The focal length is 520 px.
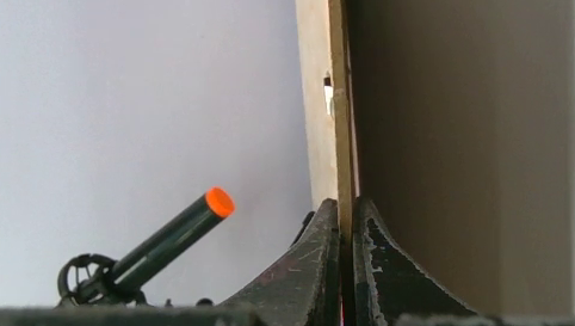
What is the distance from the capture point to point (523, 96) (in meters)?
0.17

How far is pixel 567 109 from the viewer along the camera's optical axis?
14.4cm

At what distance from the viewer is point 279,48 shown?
709 millimetres

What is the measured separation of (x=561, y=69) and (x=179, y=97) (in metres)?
0.60

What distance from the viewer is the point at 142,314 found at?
0.04 meters

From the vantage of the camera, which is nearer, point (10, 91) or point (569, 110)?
point (569, 110)

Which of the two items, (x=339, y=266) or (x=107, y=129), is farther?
(x=107, y=129)

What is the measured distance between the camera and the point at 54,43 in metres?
0.67

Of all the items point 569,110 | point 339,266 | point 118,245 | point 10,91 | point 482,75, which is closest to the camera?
point 339,266

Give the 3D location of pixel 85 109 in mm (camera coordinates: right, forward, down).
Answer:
(-252, 692, -69)

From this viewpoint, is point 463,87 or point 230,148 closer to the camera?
point 463,87

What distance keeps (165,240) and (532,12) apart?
0.45 metres

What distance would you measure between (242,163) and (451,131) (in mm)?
518

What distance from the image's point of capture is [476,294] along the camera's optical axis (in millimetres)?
220

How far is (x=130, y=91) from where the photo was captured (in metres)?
0.69

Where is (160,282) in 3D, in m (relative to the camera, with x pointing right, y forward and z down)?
(-0.169, 0.744, 0.161)

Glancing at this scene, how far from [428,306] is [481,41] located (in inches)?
5.77

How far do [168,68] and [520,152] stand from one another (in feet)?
1.92

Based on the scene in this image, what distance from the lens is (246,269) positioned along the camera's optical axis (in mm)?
759

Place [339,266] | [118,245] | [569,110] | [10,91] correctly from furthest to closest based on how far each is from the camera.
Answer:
[118,245] → [10,91] → [569,110] → [339,266]

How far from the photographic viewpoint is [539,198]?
163 millimetres

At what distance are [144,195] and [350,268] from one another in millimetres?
645

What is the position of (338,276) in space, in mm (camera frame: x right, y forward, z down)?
(10, 99, 21)
